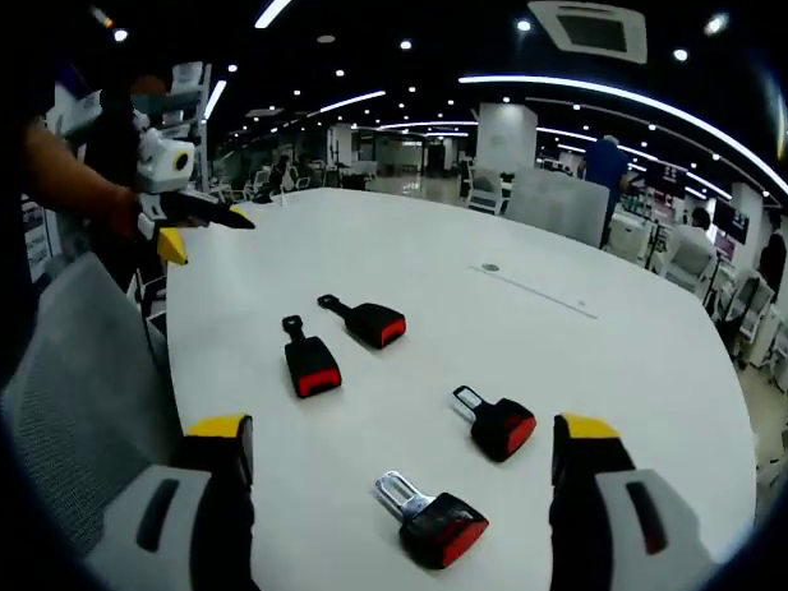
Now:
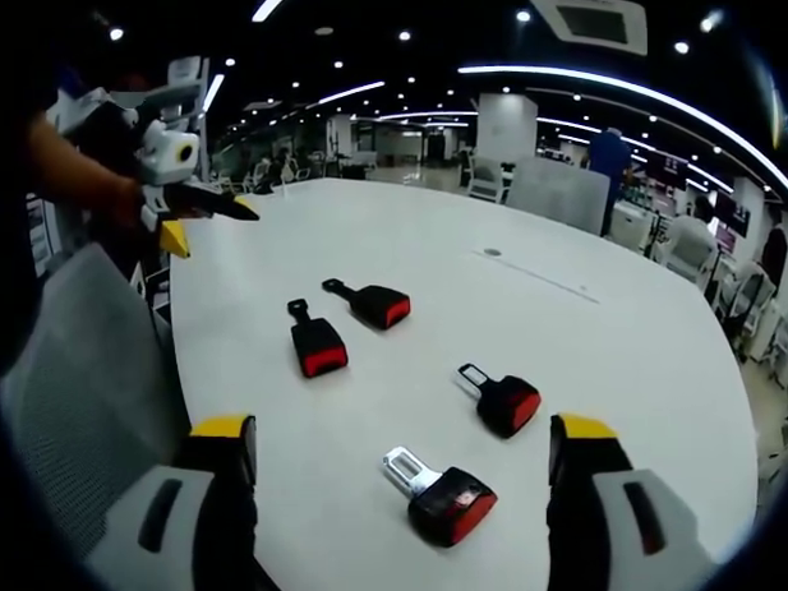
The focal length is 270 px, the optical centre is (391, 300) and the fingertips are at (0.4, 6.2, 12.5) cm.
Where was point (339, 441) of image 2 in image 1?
[332, 463]
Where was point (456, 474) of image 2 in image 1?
[448, 499]
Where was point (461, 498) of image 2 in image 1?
[452, 523]
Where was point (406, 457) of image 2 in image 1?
[399, 481]
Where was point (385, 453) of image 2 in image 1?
[377, 477]
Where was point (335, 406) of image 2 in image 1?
[329, 428]
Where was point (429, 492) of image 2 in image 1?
[421, 516]
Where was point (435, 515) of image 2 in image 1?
[426, 538]
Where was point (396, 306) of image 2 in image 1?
[391, 326]
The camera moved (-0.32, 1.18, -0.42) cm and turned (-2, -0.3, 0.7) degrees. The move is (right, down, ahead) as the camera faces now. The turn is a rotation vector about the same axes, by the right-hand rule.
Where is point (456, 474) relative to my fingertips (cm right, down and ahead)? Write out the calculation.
Same point in image 1: (448, 499)
Lens distortion: too large to triangulate
Depth by eye ≈ 15.4 cm
Right of the camera ≈ 4.4 cm
Down from the camera ≈ 11.9 cm
Offset = (right, down, depth) - fingertips = (4.4, 11.9, 15.4) - (0.4, 6.2, 12.5) = (4.0, 5.7, 2.9) cm
Between the fingers? no
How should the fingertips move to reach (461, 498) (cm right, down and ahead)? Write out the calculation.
Same point in image 1: (452, 523)
Lens distortion: too large to triangulate
Depth by eye ≈ 13.5 cm
Right of the camera ≈ 4.5 cm
Down from the camera ≈ 12.7 cm
Offset = (right, down, depth) - fingertips = (4.5, 12.7, 13.5) - (0.4, 6.2, 12.5) = (4.1, 6.5, 1.0) cm
Between the fingers? no
